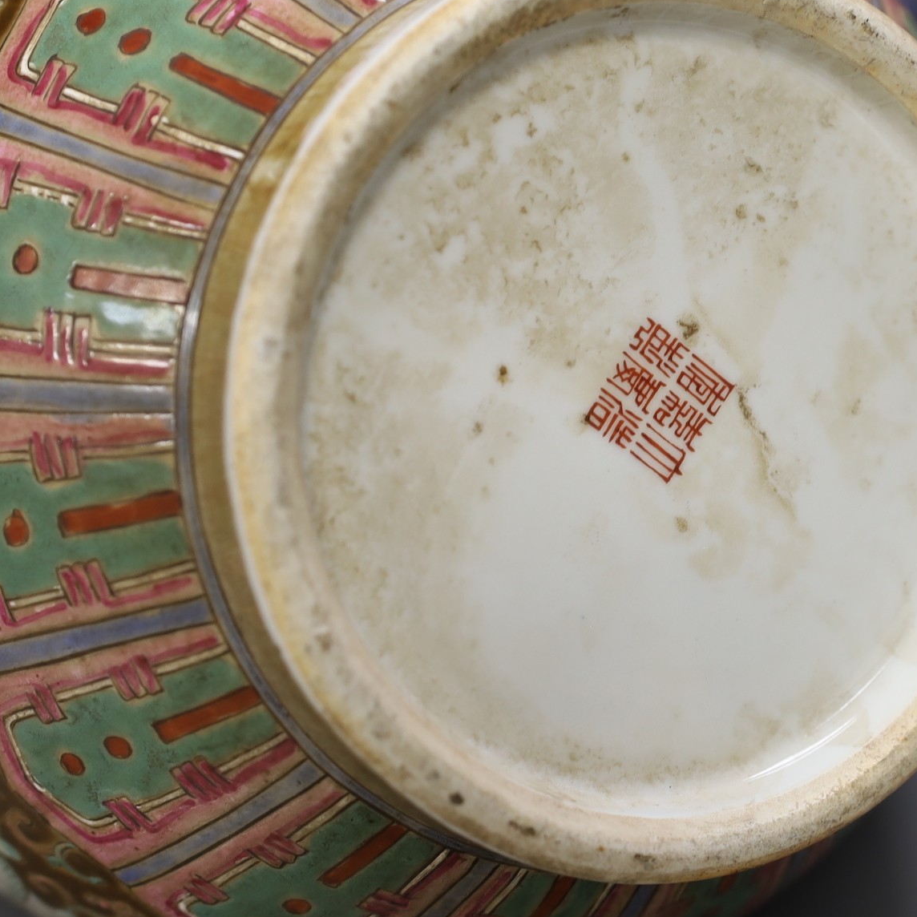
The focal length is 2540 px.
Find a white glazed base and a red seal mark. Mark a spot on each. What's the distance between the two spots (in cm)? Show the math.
White glazed base: pixel (531, 493), depth ≈ 34.1 cm
Red seal mark: pixel (658, 401), depth ≈ 35.1 cm
Difference across the image ≈ 2.1 cm
Depth difference = 35.1 - 34.1 = 1.0 cm
Total distance = √(difference across the image² + depth difference²) = √(2.1² + 1.0²) = 2.3 cm
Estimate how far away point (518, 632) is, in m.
0.340
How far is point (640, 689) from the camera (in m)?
0.350
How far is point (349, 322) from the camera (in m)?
0.327
